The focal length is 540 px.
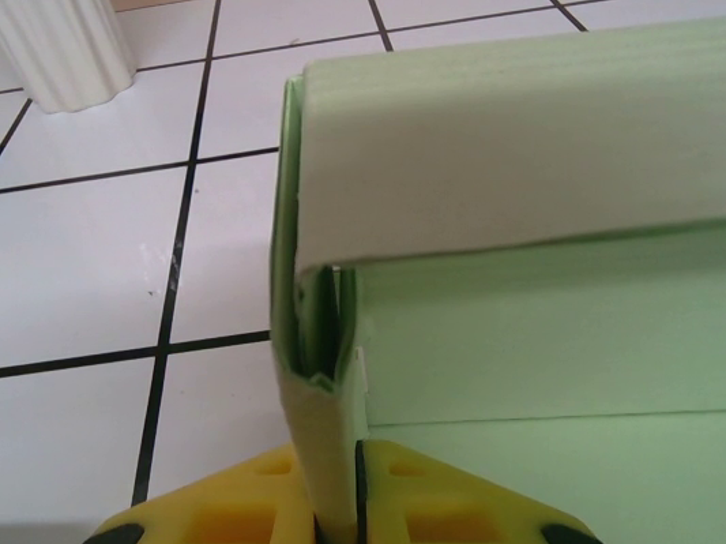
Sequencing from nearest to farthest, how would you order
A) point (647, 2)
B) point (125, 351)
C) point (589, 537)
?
point (589, 537) → point (125, 351) → point (647, 2)

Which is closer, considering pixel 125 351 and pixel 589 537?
pixel 589 537

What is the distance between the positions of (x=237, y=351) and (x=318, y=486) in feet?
0.34

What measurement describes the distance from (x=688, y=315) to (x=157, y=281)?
15.5 cm

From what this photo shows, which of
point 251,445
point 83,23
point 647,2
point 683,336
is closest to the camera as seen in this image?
point 683,336

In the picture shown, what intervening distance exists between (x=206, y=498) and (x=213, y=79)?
257 millimetres

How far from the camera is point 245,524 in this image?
7.1 cm

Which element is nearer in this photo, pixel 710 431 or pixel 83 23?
pixel 710 431

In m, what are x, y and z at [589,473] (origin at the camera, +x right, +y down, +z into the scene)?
(0.053, 0.048, 0.129)

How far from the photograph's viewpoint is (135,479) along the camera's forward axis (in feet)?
0.45

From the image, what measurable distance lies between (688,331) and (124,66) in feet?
0.92

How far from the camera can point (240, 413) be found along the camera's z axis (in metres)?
0.15

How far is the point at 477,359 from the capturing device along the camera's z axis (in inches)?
4.69

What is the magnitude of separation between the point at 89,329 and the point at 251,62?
7.22 inches

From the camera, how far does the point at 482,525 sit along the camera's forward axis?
68 mm

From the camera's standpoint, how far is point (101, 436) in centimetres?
14.5

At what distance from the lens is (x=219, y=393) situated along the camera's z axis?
152mm

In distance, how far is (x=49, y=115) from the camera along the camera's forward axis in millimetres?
272

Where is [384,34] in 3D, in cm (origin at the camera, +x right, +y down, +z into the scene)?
(1.2, -13.2, 30.0)

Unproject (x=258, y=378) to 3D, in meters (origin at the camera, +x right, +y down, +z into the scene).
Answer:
(-0.030, 0.031, 0.154)

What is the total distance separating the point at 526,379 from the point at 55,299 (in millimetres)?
156

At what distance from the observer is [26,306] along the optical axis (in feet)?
0.59
